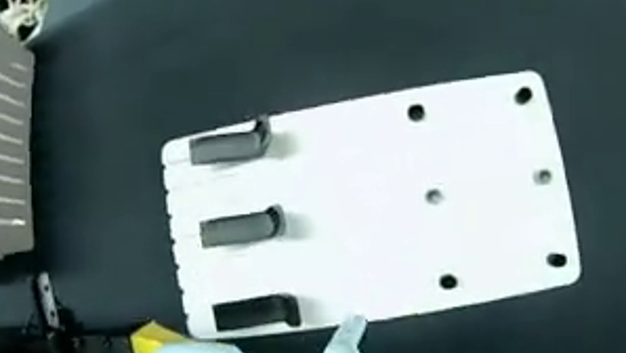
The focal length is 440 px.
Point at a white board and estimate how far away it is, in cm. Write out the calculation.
Position in the image: (404, 206)
Opposite edges: (349, 102), (388, 317)
Span in pixels = √((388 − 349)² + (317 − 102)²) = 219 px
Physical span ≈ 15.6 cm
Distance from the camera = focal length × physical span / span in pixels = 440 × 15.6 / 219 = 31.3 cm
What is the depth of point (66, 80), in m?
0.357
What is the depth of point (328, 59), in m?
0.326
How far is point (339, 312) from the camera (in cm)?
30.9
